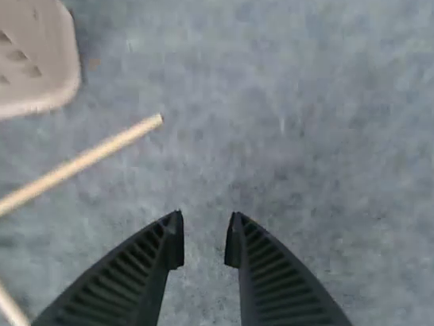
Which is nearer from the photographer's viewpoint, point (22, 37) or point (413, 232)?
point (22, 37)

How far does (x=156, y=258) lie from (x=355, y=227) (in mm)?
125

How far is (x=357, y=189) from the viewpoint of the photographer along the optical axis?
0.195 metres

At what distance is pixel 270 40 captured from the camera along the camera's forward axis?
21.8 cm

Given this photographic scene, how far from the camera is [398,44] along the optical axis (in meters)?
0.218

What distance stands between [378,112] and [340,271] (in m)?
0.092

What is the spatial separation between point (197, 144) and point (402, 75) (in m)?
0.126

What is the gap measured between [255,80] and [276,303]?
14.7 cm

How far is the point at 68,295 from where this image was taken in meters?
0.087

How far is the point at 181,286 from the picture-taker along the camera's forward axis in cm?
18.1

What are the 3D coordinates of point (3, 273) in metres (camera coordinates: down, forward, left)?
(0.057, 0.181, 0.109)

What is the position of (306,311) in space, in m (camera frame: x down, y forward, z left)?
(0.036, 0.086, -0.021)

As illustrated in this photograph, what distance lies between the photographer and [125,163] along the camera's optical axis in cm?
19.9

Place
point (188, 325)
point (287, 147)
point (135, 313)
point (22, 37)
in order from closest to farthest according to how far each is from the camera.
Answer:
point (135, 313) < point (22, 37) < point (188, 325) < point (287, 147)

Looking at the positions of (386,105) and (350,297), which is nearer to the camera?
(350,297)

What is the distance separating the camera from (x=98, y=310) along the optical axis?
0.274 ft

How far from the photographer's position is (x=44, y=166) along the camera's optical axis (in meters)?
0.197
